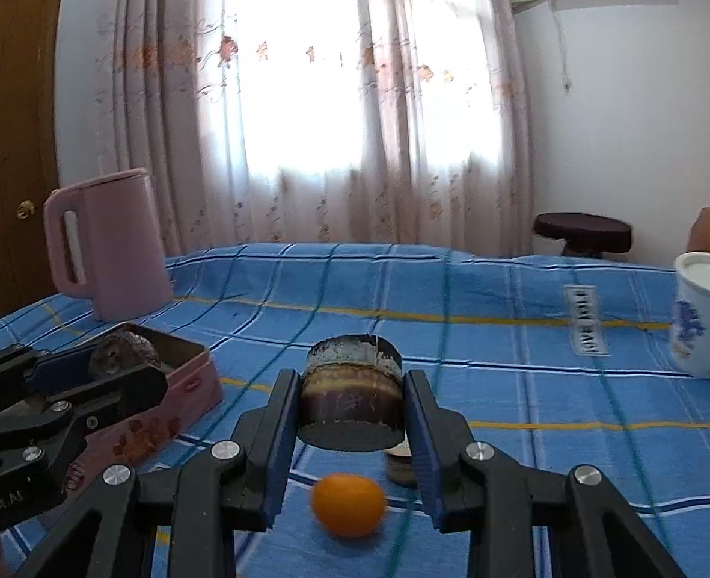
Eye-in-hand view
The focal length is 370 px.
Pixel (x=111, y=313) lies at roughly 46.0 centimetres from the camera.
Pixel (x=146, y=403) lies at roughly 12.8 centimetres from the camera.
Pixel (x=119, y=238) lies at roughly 44.5 centimetres from the camera.
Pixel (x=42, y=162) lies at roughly 79.4 centimetres from the camera.
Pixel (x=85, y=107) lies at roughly 77.8 centimetres from the camera.
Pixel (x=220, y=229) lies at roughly 114.2 centimetres from the camera.
